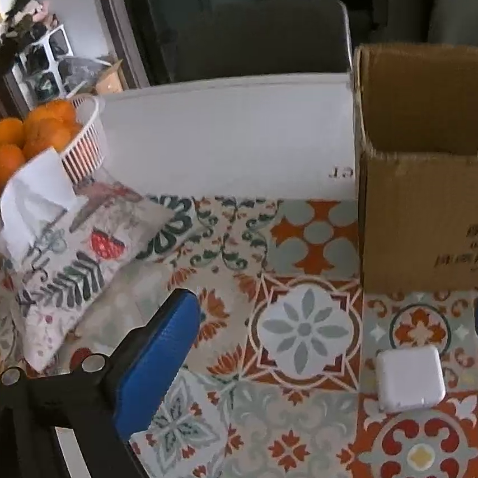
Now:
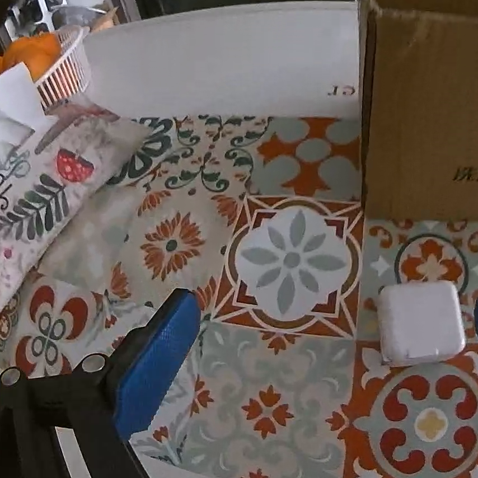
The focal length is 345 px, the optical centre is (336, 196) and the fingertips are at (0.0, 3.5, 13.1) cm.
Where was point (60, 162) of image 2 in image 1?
[94, 240]
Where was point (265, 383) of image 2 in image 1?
[286, 428]
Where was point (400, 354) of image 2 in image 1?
[394, 404]
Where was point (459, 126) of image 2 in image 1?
[436, 229]
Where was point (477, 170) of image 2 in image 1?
[454, 256]
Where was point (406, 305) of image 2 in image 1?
[398, 366]
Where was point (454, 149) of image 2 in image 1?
[434, 243]
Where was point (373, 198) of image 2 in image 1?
[370, 279]
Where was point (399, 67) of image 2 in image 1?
[386, 193]
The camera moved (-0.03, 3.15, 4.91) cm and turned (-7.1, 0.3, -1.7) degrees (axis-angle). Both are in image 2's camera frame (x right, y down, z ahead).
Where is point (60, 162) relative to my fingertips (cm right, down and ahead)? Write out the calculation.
Match in image 1: (94, 240)
Lens distortion: too large to triangulate
Estimated depth ≈ 22.2 cm
Right of the camera ≈ -23.4 cm
Down from the camera ≈ -2.9 cm
Offset = (right, down, depth) - fingertips = (-23.4, -2.9, 22.2) - (0.0, 3.5, 13.1) = (-23.4, -6.4, 9.1) cm
Would closing now pinch that exact spot? no
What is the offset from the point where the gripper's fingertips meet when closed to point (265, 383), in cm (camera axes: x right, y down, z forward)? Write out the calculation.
Match in image 1: (286, 428)
Lens distortion: too large to triangulate
Estimated depth ≈ 17.8 cm
Right of the camera ≈ -4.2 cm
Down from the camera ≈ 11.0 cm
Offset = (right, down, depth) - fingertips = (-4.2, 11.0, 17.8) - (0.0, 3.5, 13.1) = (-4.2, 7.5, 4.7) cm
Would closing now pinch that exact spot? no
